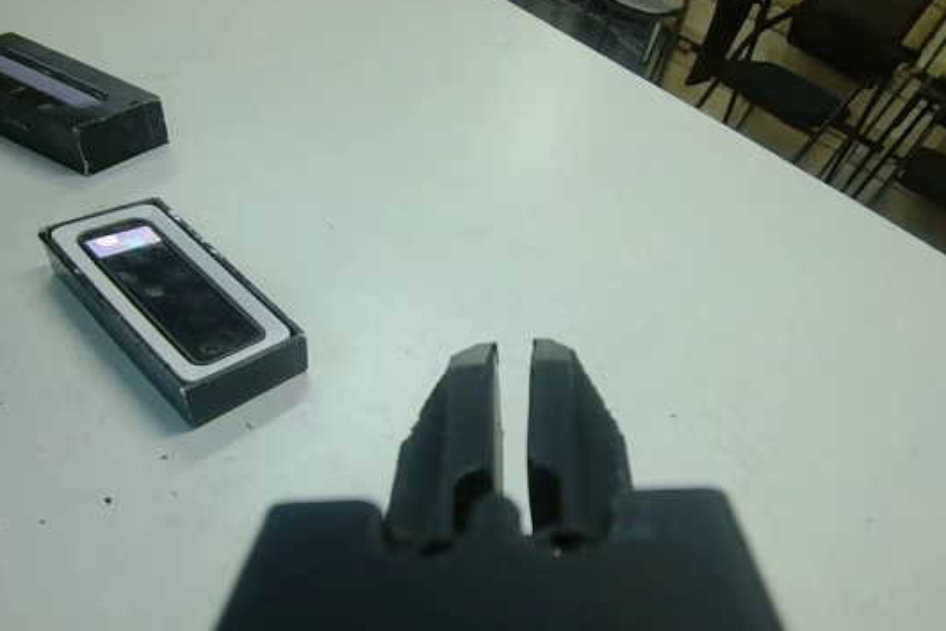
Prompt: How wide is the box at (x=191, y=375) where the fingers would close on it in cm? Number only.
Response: 5.0

